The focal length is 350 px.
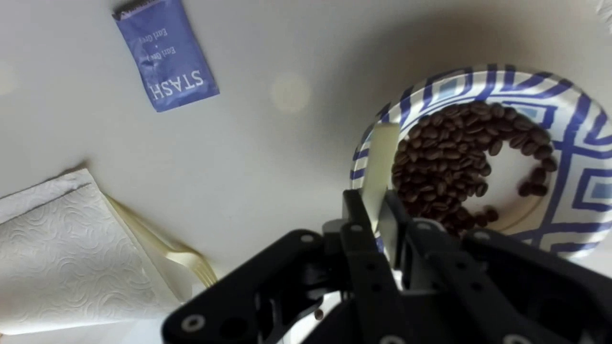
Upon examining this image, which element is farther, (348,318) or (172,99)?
(172,99)

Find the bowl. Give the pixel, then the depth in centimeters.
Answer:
(507,79), 18.1 centimeters

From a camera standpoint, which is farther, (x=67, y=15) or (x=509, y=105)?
(x=67, y=15)

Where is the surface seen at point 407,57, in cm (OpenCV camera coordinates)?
(6.2, -7.4, 22.1)

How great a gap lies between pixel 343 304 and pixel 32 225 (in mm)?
435

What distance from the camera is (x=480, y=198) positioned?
0.808ft

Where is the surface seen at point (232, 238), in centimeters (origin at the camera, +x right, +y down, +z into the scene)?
(-7.3, 6.1, 33.6)

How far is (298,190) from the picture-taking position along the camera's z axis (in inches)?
11.41

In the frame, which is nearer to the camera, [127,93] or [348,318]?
[348,318]

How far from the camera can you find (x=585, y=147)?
19.3cm

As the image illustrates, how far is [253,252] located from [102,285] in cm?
19.2

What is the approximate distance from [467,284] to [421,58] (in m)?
0.165

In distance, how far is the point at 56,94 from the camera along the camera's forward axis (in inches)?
12.37

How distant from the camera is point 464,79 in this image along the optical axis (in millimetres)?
186

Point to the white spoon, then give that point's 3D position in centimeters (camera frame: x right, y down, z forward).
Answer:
(383, 153), at (3.2, -0.9, 15.1)

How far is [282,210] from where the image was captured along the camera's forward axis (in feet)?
0.996

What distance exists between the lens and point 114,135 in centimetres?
31.8

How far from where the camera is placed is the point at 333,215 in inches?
11.44

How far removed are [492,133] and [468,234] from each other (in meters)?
0.128
